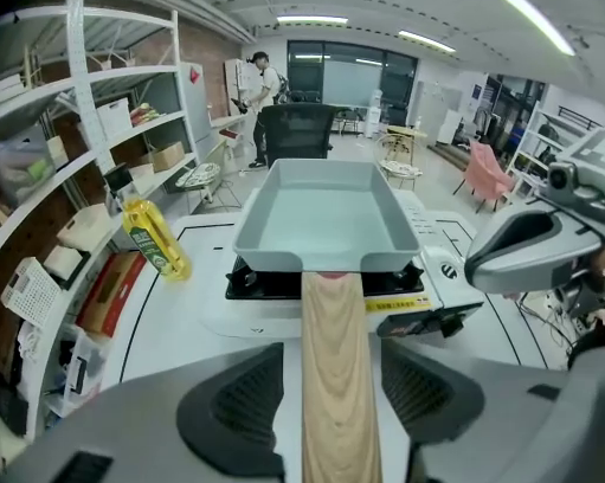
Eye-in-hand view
Operator: What is the Euclidean distance between the point at (x=379, y=102) and the point at (x=203, y=276)? [cm]
Robot: 573.4 cm
Operator: How far does the camera sit from the point at (x=203, y=276)? [cm]
Robot: 30.0 cm
Operator: How far is the point at (x=387, y=94) located from the point at (x=450, y=291)? [cm]
Robot: 619.1 cm
Operator: Please report the distance between the lens and the point at (x=379, y=102). [cm]
Robot: 393.5 cm
Operator: What's the camera's distance to the point at (x=450, y=291)? [cm]
Robot: 15.6 cm
Operator: How much farther off is the point at (x=375, y=264) than the point at (x=419, y=360)? [cm]
Robot: 9.0 cm
Operator: What's the 3D distance the point at (x=208, y=206) to the point at (x=419, y=360)? [cm]
Robot: 234.4 cm
